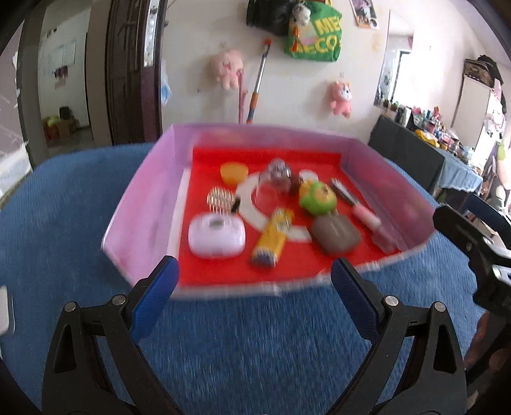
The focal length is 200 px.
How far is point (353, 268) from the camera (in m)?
0.091
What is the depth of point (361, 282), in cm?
7.9
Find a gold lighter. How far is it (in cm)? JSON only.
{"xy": [267, 252], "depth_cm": 16.7}
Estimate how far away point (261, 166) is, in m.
0.305
